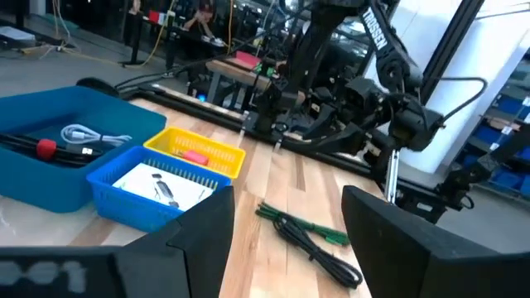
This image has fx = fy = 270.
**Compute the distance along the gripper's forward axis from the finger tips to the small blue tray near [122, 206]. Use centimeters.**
17.6cm

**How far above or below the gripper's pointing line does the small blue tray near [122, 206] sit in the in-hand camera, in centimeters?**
down: 11.3cm

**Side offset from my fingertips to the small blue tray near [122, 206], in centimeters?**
left: 18.1cm

